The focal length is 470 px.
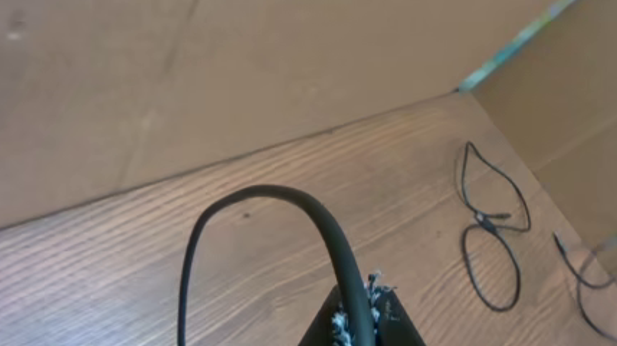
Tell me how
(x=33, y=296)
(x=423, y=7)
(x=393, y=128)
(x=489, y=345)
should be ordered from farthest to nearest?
1. (x=393, y=128)
2. (x=489, y=345)
3. (x=423, y=7)
4. (x=33, y=296)

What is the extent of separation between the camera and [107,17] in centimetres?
27.9

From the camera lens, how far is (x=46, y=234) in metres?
0.435

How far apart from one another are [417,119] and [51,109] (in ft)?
1.967

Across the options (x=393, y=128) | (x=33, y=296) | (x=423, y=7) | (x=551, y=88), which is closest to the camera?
(x=33, y=296)

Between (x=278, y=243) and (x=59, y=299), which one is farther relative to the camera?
(x=278, y=243)

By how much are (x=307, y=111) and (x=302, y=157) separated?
0.252 ft

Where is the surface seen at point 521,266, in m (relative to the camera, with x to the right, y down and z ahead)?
(0.346, 0.153, 0.733)

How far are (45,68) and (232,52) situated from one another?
0.131 meters

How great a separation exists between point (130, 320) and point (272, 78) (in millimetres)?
247

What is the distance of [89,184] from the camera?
44.0cm

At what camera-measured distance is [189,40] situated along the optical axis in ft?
1.102

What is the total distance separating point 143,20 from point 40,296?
250 millimetres

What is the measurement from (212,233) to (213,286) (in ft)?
0.186

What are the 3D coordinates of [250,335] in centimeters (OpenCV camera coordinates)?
(-5.3, 15.6, 47.2)

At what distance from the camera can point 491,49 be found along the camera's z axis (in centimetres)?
77.6

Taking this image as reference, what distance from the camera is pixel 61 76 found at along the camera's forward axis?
30.3 cm

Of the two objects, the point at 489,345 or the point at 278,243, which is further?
the point at 489,345

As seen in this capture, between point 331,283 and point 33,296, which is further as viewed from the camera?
point 331,283

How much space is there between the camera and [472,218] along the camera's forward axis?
735 mm

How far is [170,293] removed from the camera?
0.457m

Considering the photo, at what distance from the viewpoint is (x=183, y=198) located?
0.513 m

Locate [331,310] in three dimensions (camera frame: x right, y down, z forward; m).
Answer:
(0.004, 0.023, 0.081)
